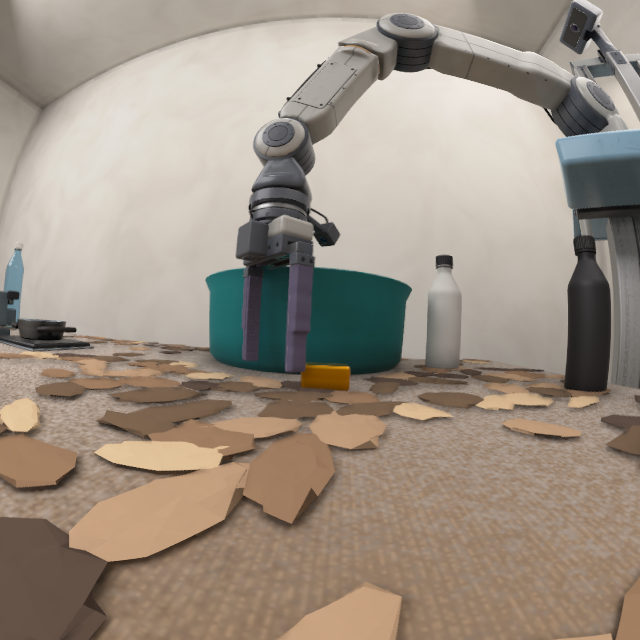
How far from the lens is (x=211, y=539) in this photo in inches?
2.40

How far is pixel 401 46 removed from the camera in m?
0.276

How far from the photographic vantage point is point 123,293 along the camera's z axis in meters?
1.125

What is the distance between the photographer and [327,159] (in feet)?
3.540

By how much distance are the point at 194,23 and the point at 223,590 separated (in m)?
2.399

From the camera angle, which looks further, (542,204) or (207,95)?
(207,95)

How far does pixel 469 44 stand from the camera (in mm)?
252

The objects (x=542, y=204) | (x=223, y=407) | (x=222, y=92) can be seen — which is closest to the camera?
(x=223, y=407)

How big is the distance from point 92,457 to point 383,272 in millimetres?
1043

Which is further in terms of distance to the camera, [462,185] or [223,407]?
[462,185]

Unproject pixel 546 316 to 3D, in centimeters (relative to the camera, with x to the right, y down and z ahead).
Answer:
(98.0, -1.5, 99.1)

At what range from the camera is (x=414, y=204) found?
104.8 cm

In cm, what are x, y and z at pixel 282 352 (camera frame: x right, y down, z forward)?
(-4.7, 4.1, 36.3)

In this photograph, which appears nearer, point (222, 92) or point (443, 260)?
point (443, 260)

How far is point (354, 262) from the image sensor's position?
1.057 metres

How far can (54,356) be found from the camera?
276mm

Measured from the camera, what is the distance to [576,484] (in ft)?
0.237

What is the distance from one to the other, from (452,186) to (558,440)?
1.188 m

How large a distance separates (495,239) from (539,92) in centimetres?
84.3

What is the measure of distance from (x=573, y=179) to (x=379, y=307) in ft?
1.193

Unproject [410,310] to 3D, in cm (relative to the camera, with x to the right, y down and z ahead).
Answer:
(33.4, -3.5, 103.6)

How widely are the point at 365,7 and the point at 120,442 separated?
2.197m

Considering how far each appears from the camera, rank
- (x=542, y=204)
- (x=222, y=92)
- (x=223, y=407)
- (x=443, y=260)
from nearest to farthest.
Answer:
(x=223, y=407), (x=443, y=260), (x=542, y=204), (x=222, y=92)
